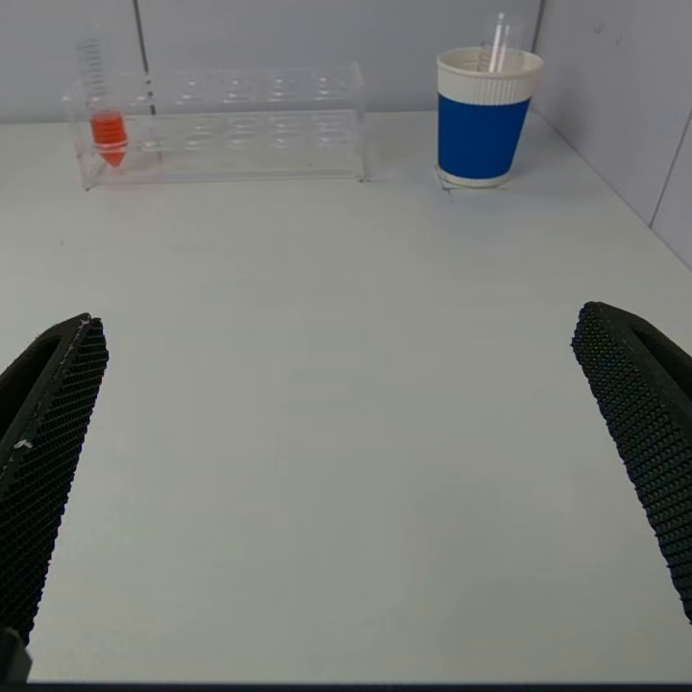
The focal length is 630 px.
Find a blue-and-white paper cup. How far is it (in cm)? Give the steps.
Location: (481, 97)
Opposite edges: (490, 72), (490, 185)
Span in the image = 185 − 72 = 113 px
Real span ≈ 8.6 cm
Distance from the camera = focal length × real span / span in the image = 630 × 8.6 / 113 = 47.9 cm
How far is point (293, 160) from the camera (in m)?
0.529
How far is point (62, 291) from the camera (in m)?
0.399
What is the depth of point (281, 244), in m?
0.438
